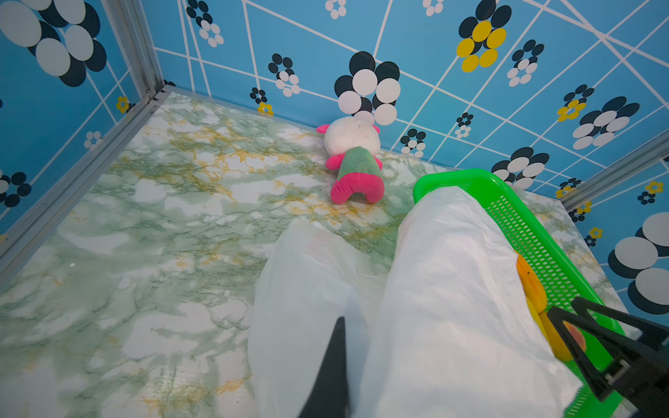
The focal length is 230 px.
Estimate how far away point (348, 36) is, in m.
0.45
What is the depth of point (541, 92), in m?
0.52
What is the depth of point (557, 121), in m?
0.57
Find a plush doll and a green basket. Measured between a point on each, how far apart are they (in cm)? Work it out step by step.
Plush doll: pixel (351, 137), depth ≈ 47.3 cm
Green basket: pixel (565, 285), depth ≈ 42.2 cm
Gap across the image ≈ 46.5 cm
Depth gap = 47.3 - 42.2 = 5.1 cm
Straight-line distance = √(gap across the image² + depth gap²) = √(46.5² + 5.1²) = 46.8 cm
